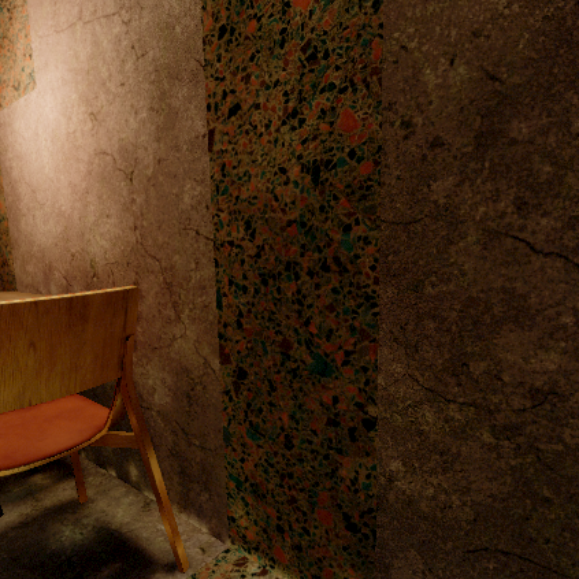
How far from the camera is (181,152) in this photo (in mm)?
1270

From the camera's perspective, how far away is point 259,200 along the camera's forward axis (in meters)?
1.11

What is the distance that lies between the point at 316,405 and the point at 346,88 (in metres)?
0.71

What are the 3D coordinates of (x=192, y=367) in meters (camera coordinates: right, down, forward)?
(-0.31, 0.25, 1.35)

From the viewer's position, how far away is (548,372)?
2.52 ft

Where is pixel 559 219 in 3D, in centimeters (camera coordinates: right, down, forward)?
(42, -11, 74)

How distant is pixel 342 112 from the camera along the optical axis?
95 cm

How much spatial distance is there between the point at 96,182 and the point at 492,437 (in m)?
1.46

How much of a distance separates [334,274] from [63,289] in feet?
4.47

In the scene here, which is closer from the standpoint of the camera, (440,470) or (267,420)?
(440,470)

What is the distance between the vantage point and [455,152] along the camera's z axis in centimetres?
83

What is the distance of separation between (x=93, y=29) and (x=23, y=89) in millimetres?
602

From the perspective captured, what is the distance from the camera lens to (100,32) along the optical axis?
57.0 inches

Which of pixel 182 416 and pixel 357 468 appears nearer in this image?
pixel 357 468

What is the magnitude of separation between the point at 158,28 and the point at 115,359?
942 mm

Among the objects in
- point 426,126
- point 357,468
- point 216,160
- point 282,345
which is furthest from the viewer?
point 216,160

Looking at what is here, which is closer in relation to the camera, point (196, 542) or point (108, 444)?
point (108, 444)

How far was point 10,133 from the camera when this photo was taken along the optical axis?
77.6 inches

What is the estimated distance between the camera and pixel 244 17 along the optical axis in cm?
108

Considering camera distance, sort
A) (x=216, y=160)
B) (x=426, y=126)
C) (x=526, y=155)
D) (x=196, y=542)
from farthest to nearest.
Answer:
(x=196, y=542) → (x=216, y=160) → (x=426, y=126) → (x=526, y=155)

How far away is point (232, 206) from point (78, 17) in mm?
975

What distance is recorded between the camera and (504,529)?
2.72 feet

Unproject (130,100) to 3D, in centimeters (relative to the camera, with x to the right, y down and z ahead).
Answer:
(-51, -59, 139)
